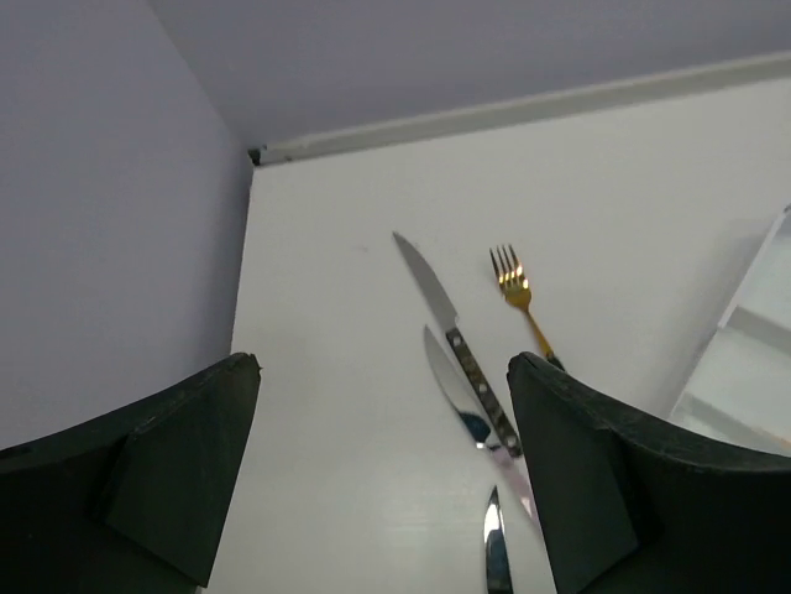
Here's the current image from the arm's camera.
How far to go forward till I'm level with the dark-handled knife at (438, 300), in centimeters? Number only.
19.4
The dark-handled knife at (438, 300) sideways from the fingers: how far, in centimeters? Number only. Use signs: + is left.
-4.2
